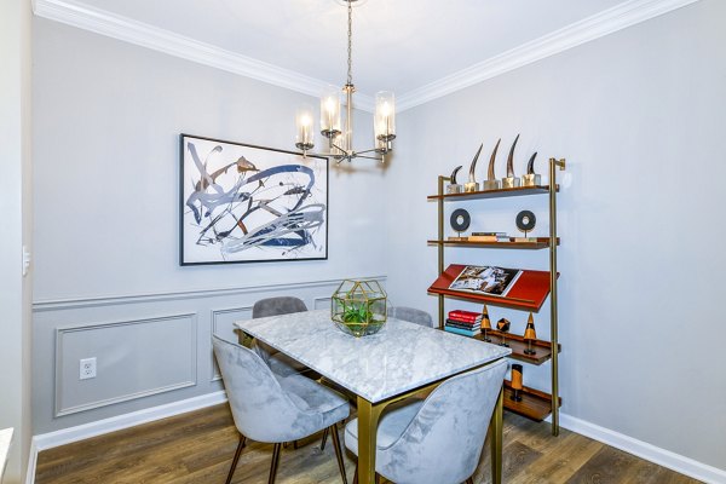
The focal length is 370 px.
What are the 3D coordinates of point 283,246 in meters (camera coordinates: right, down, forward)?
(-0.65, 0.03, 3.07)

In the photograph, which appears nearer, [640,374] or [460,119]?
[640,374]

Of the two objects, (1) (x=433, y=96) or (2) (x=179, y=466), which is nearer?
(2) (x=179, y=466)

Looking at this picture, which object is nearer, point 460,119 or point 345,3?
point 345,3

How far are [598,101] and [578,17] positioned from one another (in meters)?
0.52

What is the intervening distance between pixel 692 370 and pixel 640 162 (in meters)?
1.17

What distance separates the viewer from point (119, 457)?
210 centimetres

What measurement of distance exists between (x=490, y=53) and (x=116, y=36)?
99.2 inches

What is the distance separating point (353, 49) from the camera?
2.65 metres

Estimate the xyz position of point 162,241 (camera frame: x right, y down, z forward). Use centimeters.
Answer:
(-137, 0, 254)

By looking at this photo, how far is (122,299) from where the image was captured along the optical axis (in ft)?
7.84

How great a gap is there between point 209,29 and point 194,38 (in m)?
0.19

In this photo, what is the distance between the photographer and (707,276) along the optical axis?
1.94 metres

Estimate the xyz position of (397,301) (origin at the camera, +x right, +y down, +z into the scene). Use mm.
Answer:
(341, 592, 3682)

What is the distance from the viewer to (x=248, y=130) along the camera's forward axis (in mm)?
2896

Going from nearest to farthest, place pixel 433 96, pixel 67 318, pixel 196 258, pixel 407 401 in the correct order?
pixel 407 401 → pixel 67 318 → pixel 196 258 → pixel 433 96

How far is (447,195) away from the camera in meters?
2.94

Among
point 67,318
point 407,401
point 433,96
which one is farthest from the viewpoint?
point 433,96

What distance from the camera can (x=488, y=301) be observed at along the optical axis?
2615 millimetres

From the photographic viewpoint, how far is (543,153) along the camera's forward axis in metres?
2.59

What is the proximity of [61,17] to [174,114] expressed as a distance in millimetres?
747

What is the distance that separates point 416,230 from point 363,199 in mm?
598
